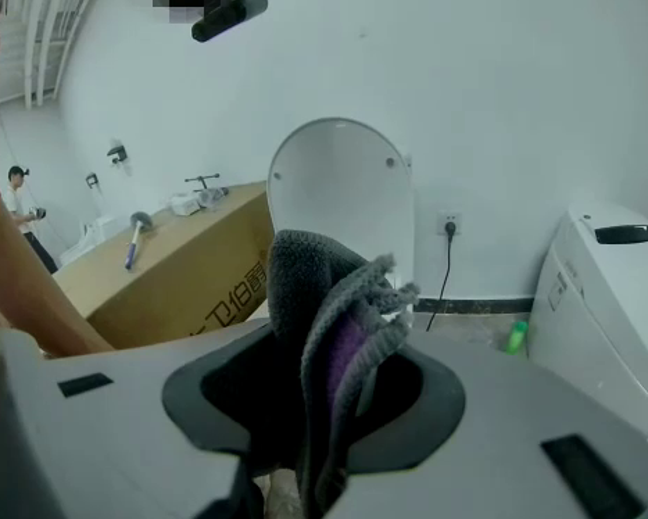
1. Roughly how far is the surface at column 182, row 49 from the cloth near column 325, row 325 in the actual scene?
113.9 centimetres.
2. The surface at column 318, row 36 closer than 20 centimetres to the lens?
No.
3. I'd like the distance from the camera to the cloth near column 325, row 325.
8.1 centimetres.
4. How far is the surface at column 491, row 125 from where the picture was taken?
40.8 centimetres.
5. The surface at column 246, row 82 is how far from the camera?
53.3 centimetres.
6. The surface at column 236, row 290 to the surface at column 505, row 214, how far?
85.5 centimetres.
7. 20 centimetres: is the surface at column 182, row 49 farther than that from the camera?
Yes.
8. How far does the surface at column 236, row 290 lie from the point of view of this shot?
57.8 centimetres.
